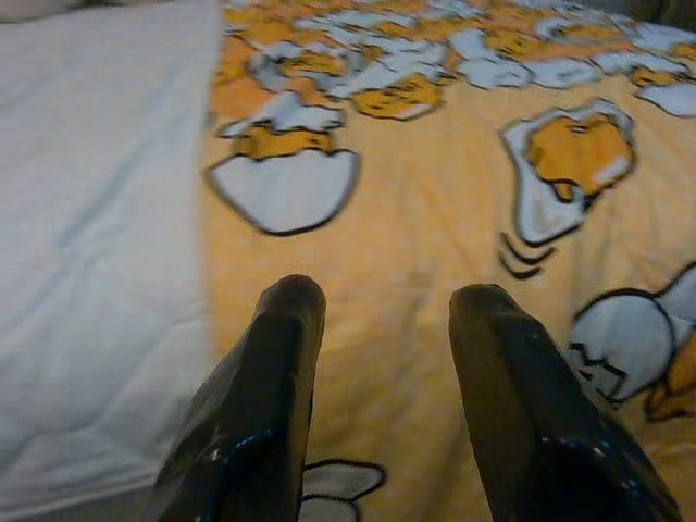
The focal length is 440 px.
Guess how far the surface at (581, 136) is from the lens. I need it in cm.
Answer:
42.3 centimetres
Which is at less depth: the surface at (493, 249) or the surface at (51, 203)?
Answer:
the surface at (493, 249)
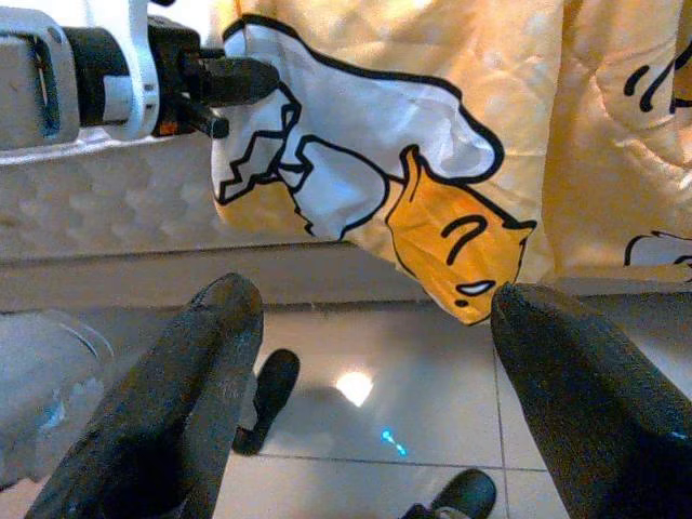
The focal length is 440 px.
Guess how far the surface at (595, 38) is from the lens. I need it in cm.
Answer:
22.8 centimetres
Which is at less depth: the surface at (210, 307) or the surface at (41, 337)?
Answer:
the surface at (210, 307)
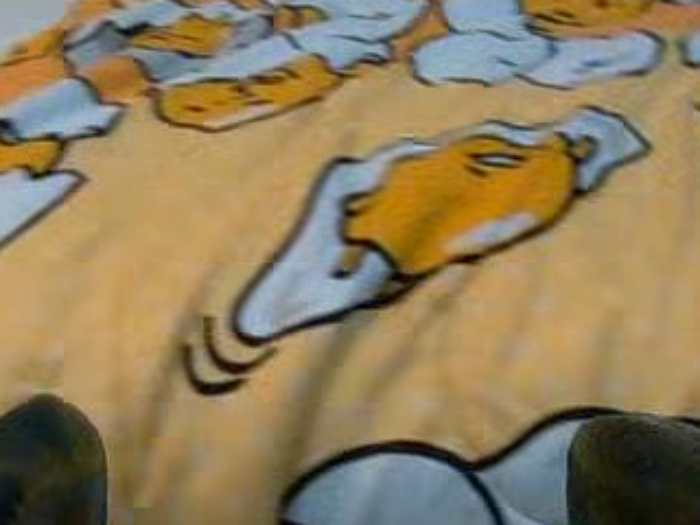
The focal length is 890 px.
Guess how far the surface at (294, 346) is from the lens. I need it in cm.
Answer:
36.0 centimetres
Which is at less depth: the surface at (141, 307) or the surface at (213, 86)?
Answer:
the surface at (141, 307)
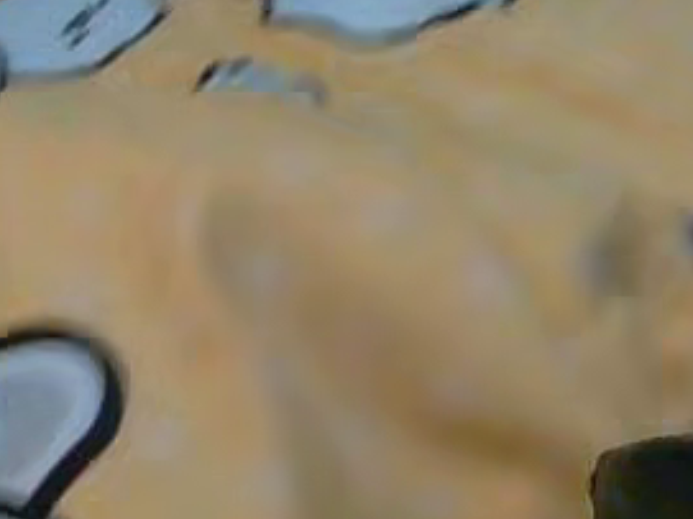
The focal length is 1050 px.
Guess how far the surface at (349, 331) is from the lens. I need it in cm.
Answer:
23.6 centimetres
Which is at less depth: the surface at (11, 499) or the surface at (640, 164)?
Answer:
the surface at (11, 499)
